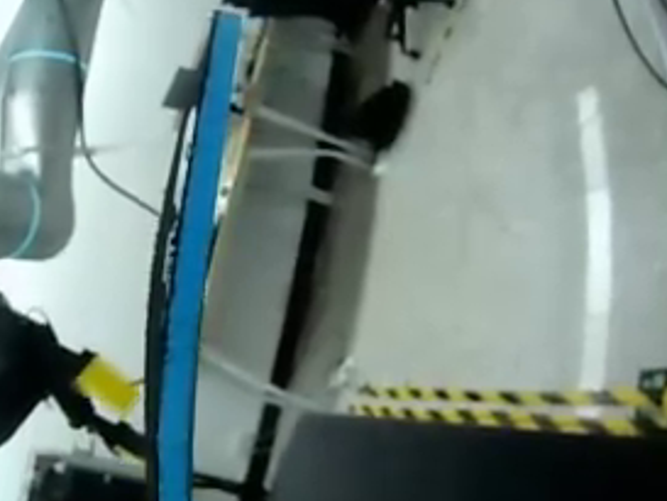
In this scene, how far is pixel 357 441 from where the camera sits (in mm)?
567

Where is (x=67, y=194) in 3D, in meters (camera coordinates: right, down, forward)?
(-0.298, -0.074, 0.534)

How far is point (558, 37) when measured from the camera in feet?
5.293

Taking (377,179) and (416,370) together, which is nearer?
(416,370)

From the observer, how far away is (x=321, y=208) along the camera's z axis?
11.464 feet

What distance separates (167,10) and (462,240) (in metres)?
2.831

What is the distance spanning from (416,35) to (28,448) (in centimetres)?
327.1

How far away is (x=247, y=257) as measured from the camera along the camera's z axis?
3.215 metres

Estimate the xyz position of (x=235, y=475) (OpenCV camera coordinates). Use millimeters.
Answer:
(-556, 1361, 2883)

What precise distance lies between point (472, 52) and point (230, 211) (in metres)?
1.439

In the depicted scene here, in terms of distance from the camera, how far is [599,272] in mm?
1243

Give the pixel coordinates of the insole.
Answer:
(184,240)

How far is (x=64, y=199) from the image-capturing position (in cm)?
53.0

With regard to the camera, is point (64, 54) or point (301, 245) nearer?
point (64, 54)

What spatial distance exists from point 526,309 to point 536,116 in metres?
0.674

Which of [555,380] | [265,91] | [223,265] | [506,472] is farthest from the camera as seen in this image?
[265,91]

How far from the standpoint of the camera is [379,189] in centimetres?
277.4

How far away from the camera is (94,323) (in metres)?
2.712
